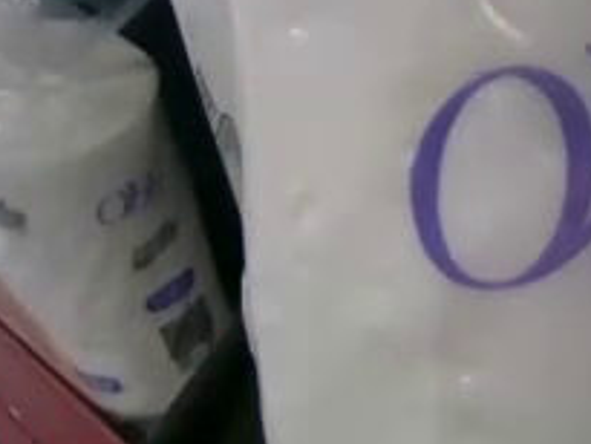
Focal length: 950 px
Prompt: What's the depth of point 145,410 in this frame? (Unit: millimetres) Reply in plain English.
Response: Point 145,410 is at a depth of 453 mm.

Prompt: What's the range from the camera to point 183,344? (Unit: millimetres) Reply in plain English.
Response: The range from the camera to point 183,344 is 426 mm.

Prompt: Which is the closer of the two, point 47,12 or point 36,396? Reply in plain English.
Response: Comparing point 47,12 and point 36,396, the smaller distance from the camera belongs to point 47,12.

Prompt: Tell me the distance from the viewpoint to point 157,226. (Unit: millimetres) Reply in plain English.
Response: Point 157,226 has a depth from the camera of 380 mm.

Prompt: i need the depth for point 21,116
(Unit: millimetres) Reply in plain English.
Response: From where the picture was taken, point 21,116 is about 355 mm away.

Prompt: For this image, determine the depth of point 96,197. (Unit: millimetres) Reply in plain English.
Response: The scene depth at point 96,197 is 359 mm.

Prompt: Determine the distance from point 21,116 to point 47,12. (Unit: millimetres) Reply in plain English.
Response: As the crow flies, point 21,116 to point 47,12 is 50 mm.

